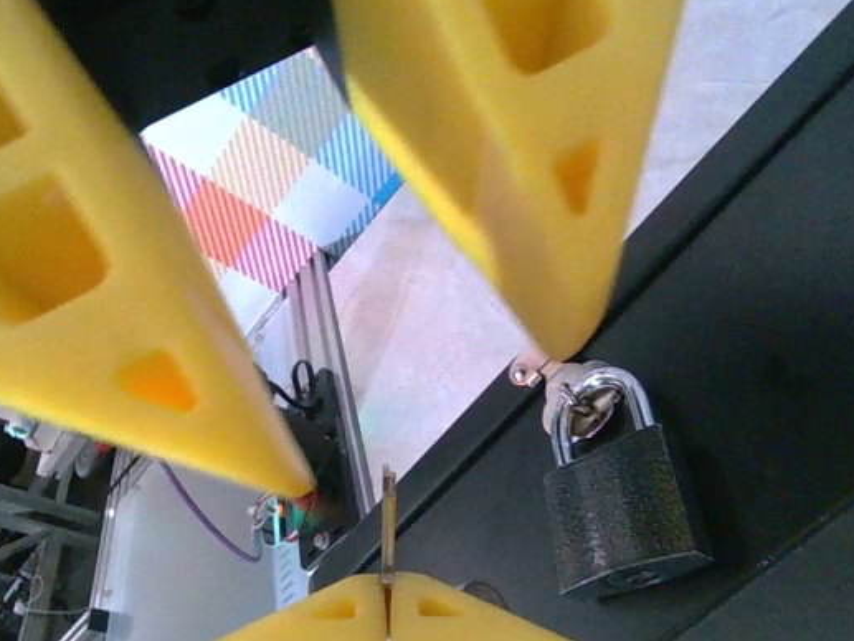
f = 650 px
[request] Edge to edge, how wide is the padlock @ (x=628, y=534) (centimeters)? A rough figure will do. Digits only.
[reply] 3
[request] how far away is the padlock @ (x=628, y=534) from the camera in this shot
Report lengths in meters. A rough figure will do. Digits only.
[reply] 0.13
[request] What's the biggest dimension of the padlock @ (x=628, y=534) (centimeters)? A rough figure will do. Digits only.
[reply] 5
